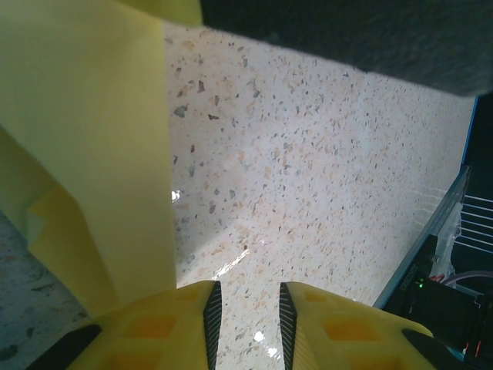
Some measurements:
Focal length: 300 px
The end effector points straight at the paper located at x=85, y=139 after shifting 37 mm left and 52 mm up.
